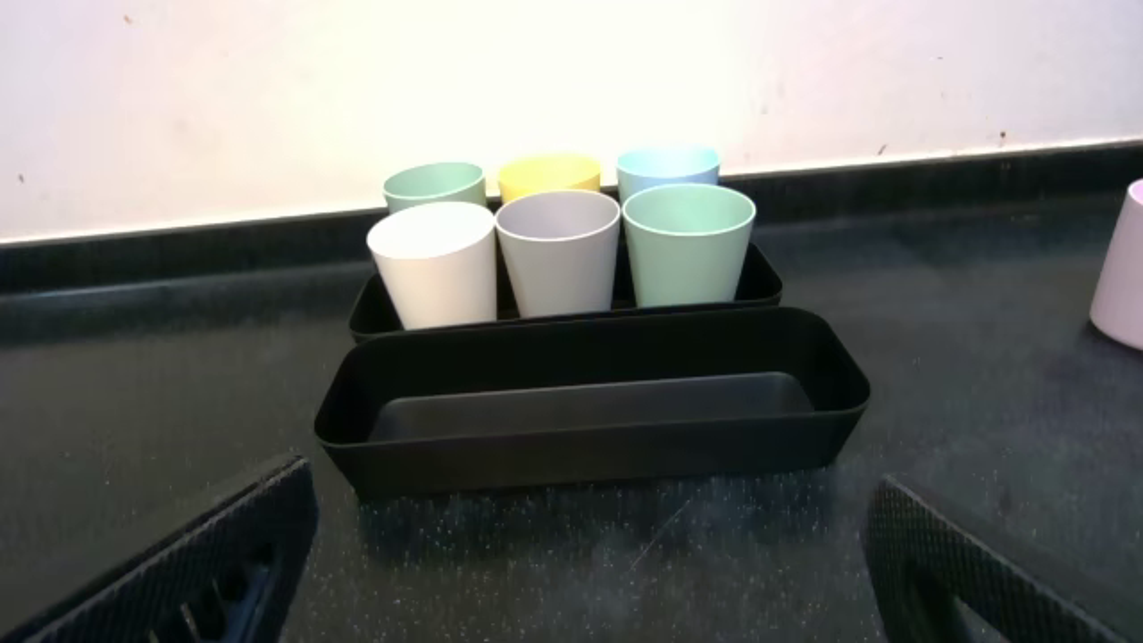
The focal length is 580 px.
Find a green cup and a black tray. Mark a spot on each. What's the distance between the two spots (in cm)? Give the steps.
Green cup: pixel (700, 238), depth: about 31.3 cm
Black tray: pixel (711, 392), depth: about 33.2 cm
Gap across the image: about 8.6 cm
Depth gap = 33.2 - 31.3 = 1.9 cm
Total distance = sqrt(gap across the image^2 + depth gap^2) = sqrt(8.6^2 + 1.9^2) = 8.8 cm
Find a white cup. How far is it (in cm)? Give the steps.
Pixel: (442, 238)
Opposite edges: (379, 270), (494, 258)
Span in pixels = sqrt((494 - 379)^2 + (270 - 258)^2) = 116 px
Actual span: about 6.8 cm
Distance from the camera = focal length * actual span / span in pixels = 580 * 6.8 / 116 = 34.0 cm
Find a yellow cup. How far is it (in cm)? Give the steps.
Pixel: (545, 172)
Opposite edges: (498, 182), (599, 168)
Span in pixels = sqrt((599 - 498)^2 + (182 - 168)^2) = 102 px
Actual span: about 7.3 cm
Distance from the camera = focal length * actual span / span in pixels = 580 * 7.3 / 102 = 41.5 cm
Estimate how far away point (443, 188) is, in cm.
42.8
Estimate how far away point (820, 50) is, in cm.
43.4
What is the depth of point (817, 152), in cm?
47.6
